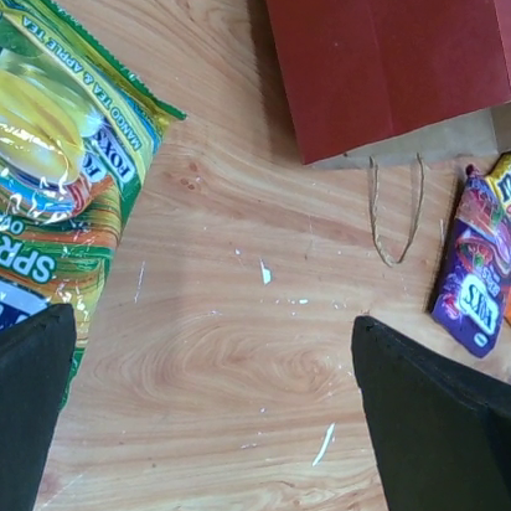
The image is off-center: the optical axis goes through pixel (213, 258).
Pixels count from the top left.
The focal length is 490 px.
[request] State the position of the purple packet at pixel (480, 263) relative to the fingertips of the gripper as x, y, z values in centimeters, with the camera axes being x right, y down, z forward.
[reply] 26.0, -1.4, 31.7
